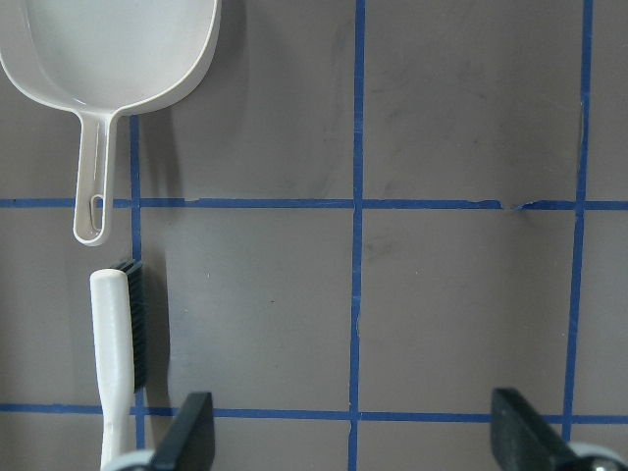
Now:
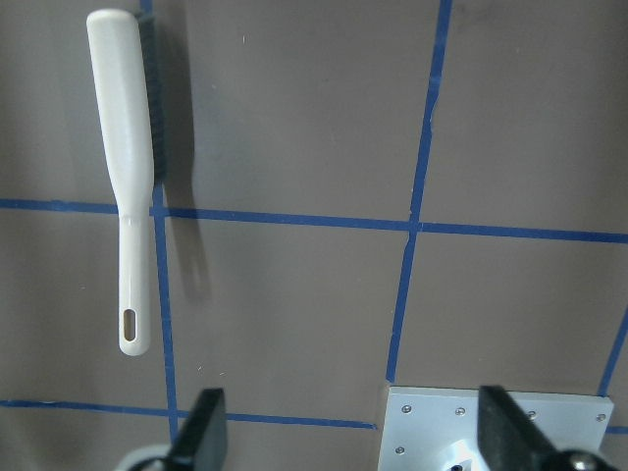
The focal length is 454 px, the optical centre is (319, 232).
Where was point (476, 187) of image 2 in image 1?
[402, 380]
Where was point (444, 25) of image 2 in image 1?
[357, 259]
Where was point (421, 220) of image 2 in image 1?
[360, 410]
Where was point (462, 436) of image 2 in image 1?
out of view
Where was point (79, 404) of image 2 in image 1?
out of view
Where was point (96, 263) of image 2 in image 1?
[85, 458]
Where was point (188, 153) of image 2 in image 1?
[165, 362]
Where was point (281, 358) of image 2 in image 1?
out of view
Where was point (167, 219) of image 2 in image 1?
[147, 417]
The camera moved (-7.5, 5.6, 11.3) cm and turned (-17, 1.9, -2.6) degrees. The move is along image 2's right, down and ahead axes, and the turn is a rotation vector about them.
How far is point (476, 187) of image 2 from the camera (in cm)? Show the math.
Same point in image 1: (402, 380)
Lens distortion: small
Corrected for the turn = (402, 380) rotated by (17, -1.9, 2.6) degrees = (379, 243)
Disparity in x = 379 - 476 = -97 px
Pixels from centre = 379 - 319 = 60 px
Depth = (focal length × move right - pixels from centre × move ahead) / disparity = (454 × (-7.5) - 60 × 11.3) / (-97) = (-3405 - 678) / (-97) = -4083 / (-97) = 42.1 cm
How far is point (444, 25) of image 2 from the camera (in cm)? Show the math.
Same point in image 1: (357, 259)
Lens distortion: small
Corrected for the turn = (357, 259) rotated by (17, -1.9, 2.6) degrees = (344, 124)
Disparity in x = 344 - 444 = -100 px
Pixels from centre = 344 - 319 = 25 px
Depth = (focal length × move right - pixels from centre × move ahead) / disparity = (454 × (-7.5) - 25 × 11.3) / (-100) = (-3405 - 282.5) / (-100) = -3687.5 / (-100) = 36.9 cm
